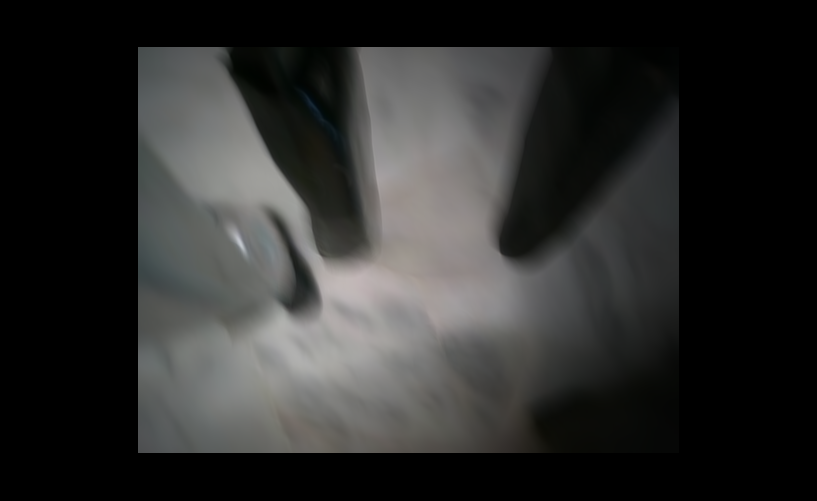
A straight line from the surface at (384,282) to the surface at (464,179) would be 10.1in long.
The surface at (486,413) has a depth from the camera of 25.5in.
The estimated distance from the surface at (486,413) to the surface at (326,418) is 11.9in.
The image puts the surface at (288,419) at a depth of 22.6in.
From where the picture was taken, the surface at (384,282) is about 24.4in away.
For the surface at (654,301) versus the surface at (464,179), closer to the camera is the surface at (464,179).
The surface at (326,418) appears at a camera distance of 23.1in.
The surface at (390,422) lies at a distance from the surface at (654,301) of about 25.9in.
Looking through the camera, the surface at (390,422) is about 23.9in away.
